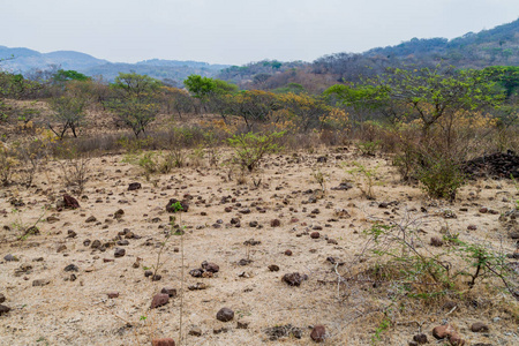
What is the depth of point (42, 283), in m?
2.258
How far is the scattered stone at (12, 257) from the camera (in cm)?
270.9
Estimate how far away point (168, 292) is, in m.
2.062
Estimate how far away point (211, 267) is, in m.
2.428
